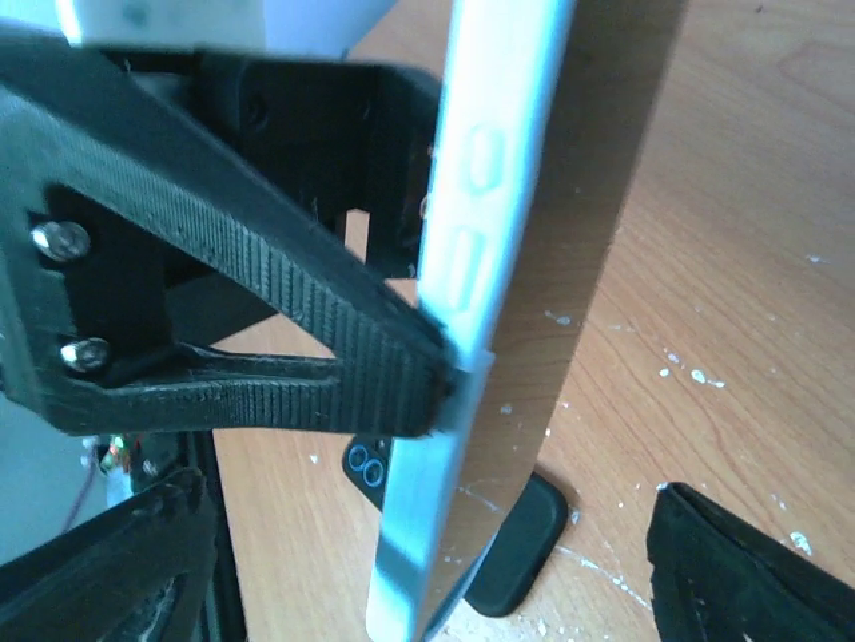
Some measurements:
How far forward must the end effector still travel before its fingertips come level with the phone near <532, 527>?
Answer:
121 millimeters.
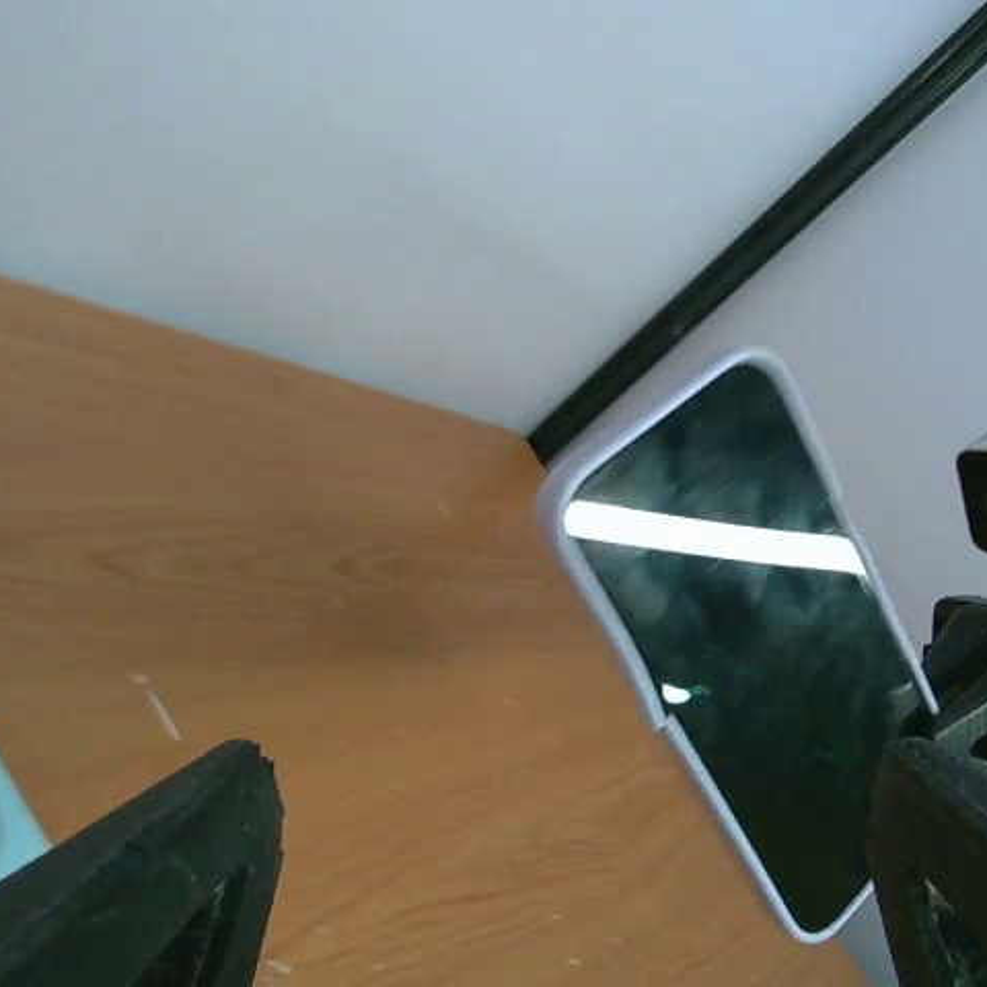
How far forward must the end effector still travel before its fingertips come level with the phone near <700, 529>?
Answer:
97 millimeters.
